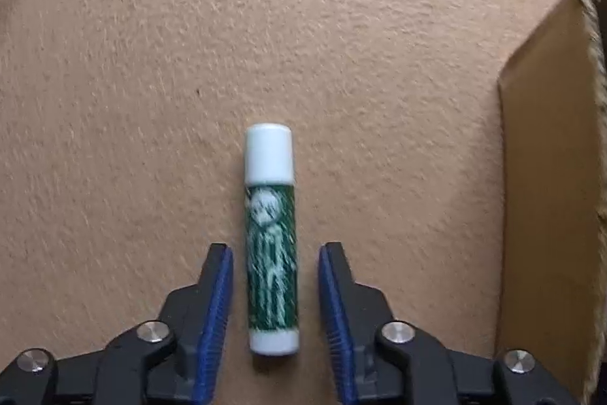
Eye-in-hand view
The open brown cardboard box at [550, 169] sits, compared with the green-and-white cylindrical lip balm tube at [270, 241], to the right in the photo.
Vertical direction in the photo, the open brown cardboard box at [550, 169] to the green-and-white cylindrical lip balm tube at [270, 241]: down.
